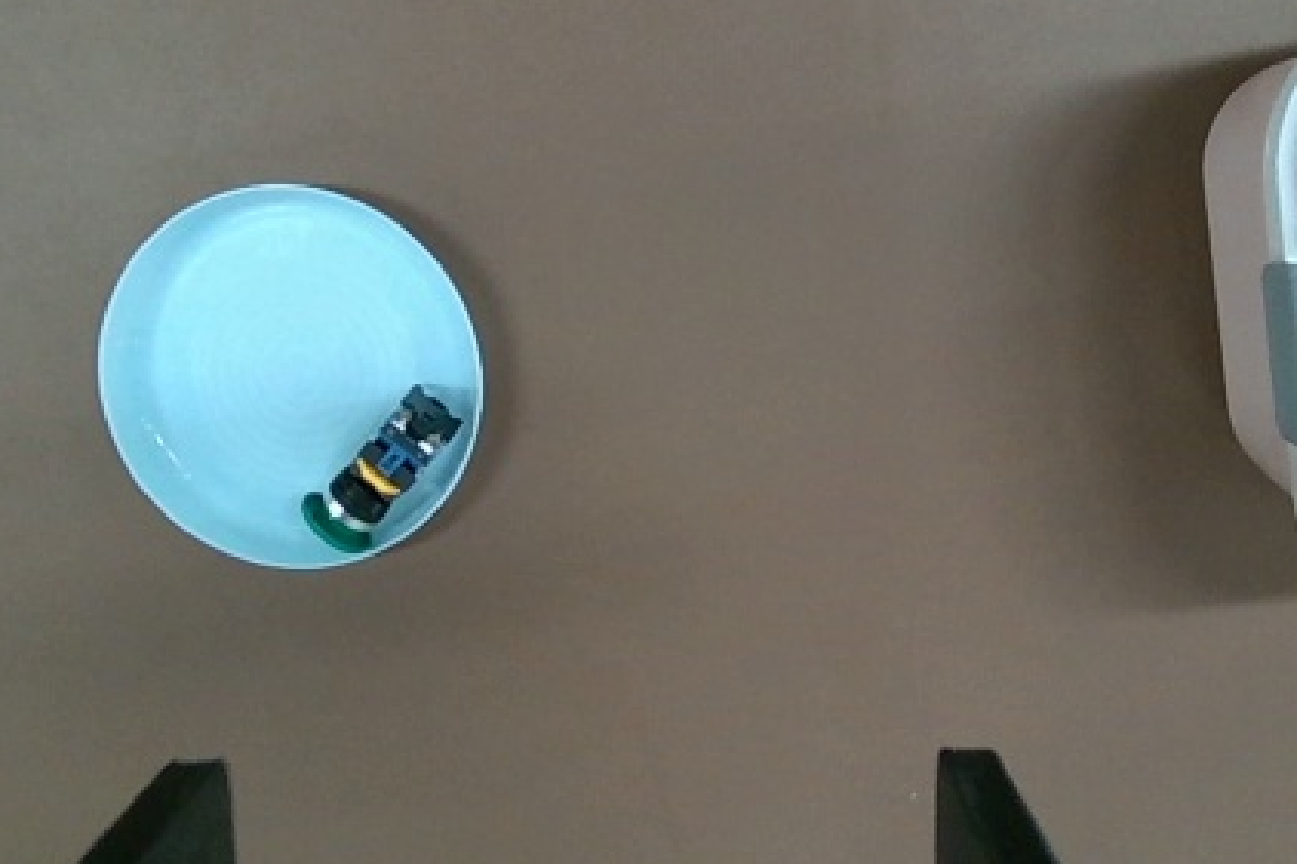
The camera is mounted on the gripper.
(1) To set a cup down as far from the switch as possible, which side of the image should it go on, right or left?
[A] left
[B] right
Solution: [B] right
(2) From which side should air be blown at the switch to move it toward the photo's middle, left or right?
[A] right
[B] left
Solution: [B] left
